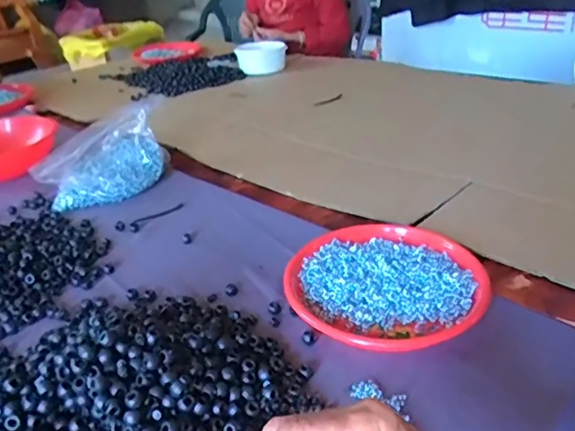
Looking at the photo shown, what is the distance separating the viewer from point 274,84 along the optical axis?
4.879 feet

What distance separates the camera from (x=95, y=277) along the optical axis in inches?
28.92

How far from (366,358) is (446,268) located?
180 mm

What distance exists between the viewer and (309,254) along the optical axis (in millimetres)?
714

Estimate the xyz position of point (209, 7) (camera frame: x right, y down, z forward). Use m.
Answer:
(-0.370, -0.991, 2.568)

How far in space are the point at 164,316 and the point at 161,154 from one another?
46.2cm

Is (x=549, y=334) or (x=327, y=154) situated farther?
(x=327, y=154)

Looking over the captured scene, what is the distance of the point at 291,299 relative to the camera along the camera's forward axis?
24.81 inches

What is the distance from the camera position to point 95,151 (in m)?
1.024

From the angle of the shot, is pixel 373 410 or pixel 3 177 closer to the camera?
pixel 373 410

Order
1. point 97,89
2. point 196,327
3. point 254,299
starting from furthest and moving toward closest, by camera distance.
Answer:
1. point 97,89
2. point 254,299
3. point 196,327

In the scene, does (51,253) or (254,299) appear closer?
(254,299)

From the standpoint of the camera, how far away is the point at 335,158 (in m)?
1.106

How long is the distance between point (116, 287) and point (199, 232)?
0.161 meters

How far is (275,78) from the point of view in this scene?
5.030 feet

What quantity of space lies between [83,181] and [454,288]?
64.4 centimetres

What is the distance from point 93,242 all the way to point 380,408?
643 mm

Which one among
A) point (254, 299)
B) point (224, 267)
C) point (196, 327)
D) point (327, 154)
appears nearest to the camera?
point (196, 327)

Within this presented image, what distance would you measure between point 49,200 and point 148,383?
22.63 inches

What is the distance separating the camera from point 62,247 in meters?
0.779

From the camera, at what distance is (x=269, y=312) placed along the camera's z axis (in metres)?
0.647

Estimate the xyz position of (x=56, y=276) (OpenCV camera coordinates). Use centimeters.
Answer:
(-31.3, 8.3, 73.1)

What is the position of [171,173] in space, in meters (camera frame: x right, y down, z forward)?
(-0.222, -0.081, 1.033)
